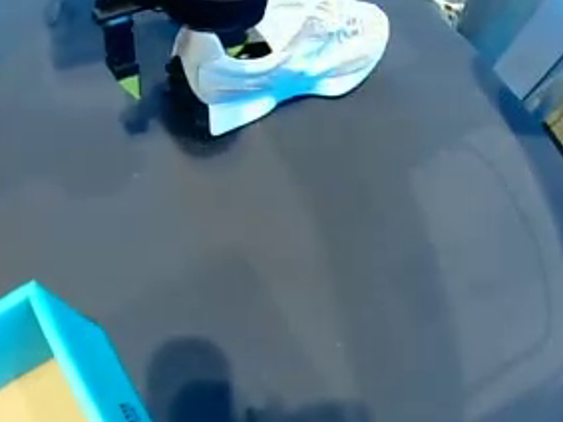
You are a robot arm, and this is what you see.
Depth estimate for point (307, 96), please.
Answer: About 475 mm.
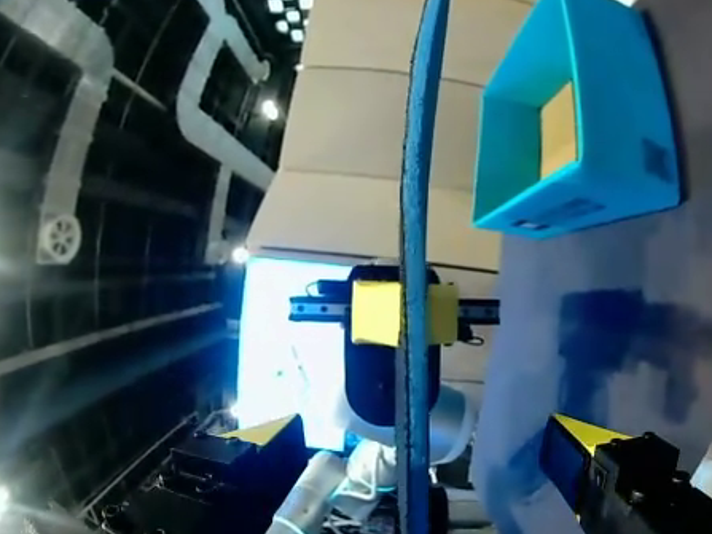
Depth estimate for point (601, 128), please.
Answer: About 226 mm.
